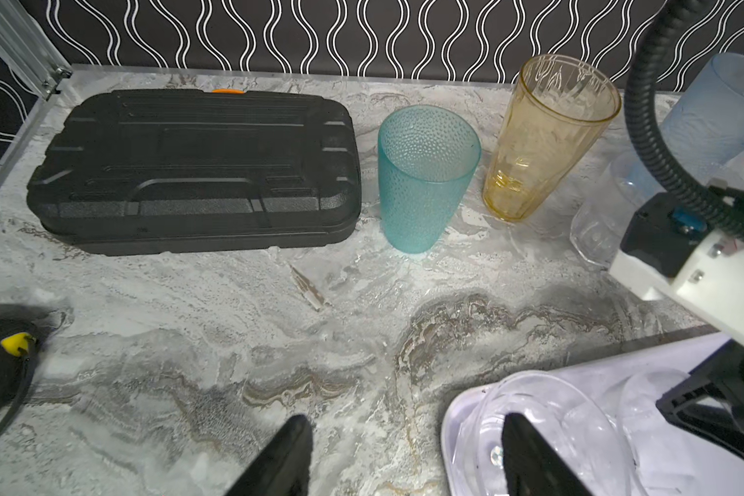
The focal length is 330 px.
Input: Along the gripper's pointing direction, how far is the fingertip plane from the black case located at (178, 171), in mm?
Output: 202 mm.
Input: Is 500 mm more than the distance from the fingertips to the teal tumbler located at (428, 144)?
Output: Yes.
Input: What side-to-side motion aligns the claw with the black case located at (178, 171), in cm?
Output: 19 cm to the left.
